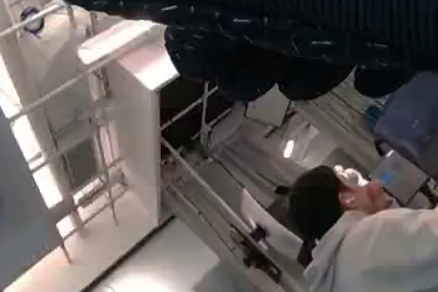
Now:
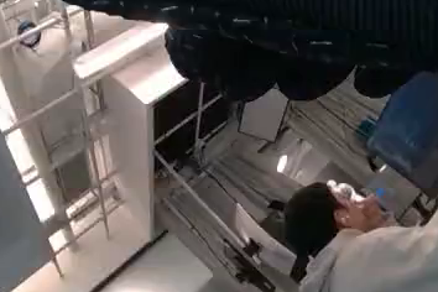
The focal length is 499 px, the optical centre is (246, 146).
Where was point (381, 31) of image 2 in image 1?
on the gripper
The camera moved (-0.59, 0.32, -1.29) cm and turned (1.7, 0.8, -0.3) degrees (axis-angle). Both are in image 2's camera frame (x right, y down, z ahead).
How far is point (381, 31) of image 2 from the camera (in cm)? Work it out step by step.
Match in image 1: it moves with the camera, so can't triangulate
Depth by eye ~ 6.4 cm
